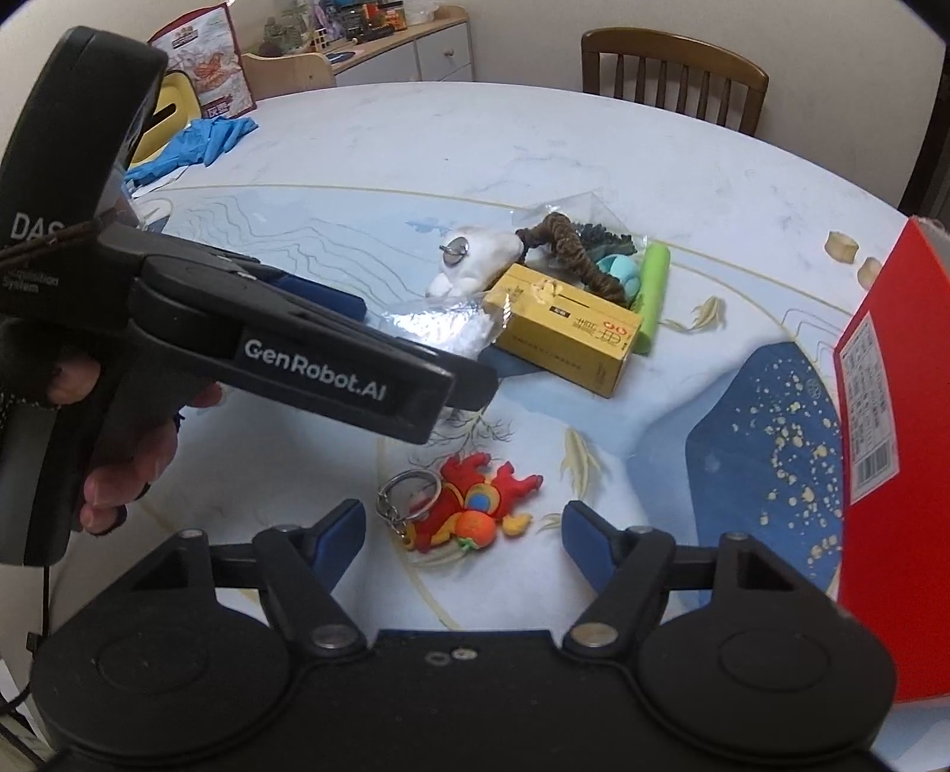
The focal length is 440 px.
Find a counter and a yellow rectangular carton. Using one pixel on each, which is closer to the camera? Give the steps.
Counter: pixel (475, 149), depth ≈ 36.0 cm
Yellow rectangular carton: pixel (564, 336), depth ≈ 18.8 cm
Comparison: 18.8 < 36.0
Answer: yellow rectangular carton
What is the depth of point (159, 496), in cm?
19.6
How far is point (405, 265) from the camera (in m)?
0.27
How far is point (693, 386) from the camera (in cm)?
20.3
